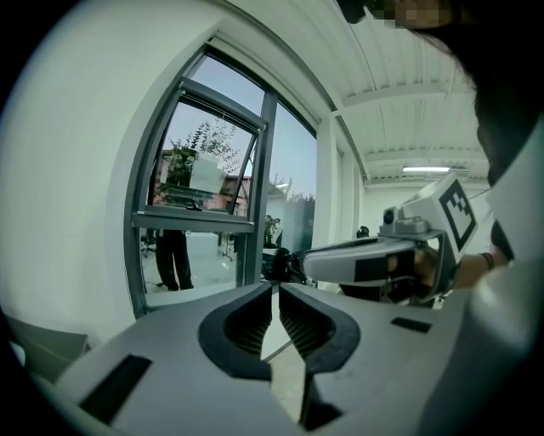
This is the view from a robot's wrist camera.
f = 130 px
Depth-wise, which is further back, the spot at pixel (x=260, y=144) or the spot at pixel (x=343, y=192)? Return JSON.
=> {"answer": "spot at pixel (x=343, y=192)"}
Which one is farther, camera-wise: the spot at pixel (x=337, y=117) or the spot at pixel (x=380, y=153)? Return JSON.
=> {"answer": "spot at pixel (x=380, y=153)"}
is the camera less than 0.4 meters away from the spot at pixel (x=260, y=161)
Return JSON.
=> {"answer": false}
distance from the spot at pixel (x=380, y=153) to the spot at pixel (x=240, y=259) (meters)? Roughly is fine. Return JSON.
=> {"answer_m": 3.5}
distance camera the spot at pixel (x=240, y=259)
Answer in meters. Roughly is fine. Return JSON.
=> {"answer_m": 1.0}
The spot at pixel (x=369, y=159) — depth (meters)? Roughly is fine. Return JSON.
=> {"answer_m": 2.4}
